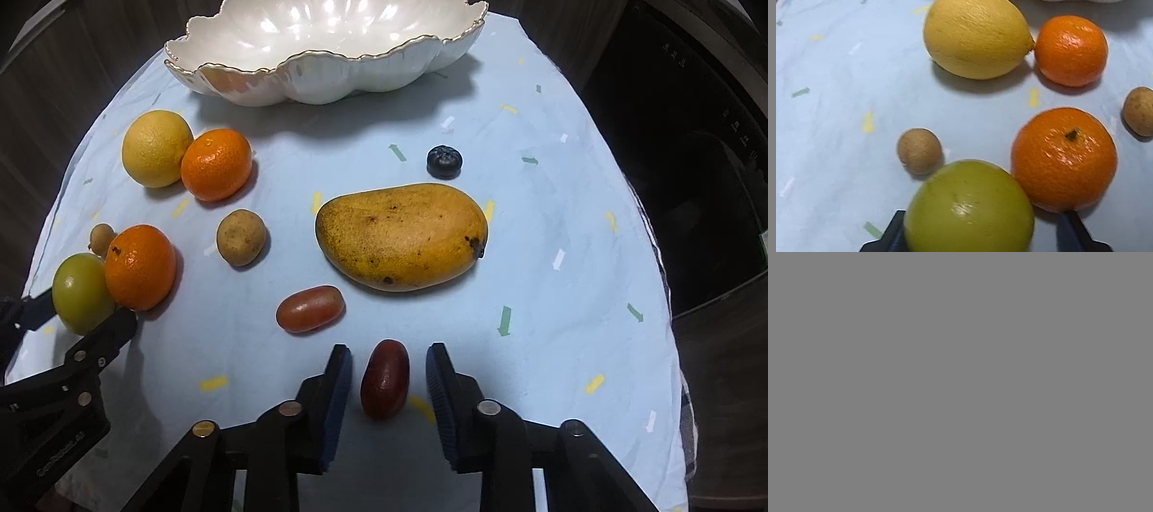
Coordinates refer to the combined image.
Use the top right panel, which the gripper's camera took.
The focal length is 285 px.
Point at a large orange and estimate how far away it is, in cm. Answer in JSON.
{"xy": [1064, 158], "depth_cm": 10.6}
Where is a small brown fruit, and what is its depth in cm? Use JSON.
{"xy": [919, 151], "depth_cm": 13.0}
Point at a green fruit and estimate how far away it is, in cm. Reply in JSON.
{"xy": [969, 223], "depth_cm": 8.6}
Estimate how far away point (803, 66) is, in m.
0.18
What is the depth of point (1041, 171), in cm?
10.8
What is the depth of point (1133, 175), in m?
0.14
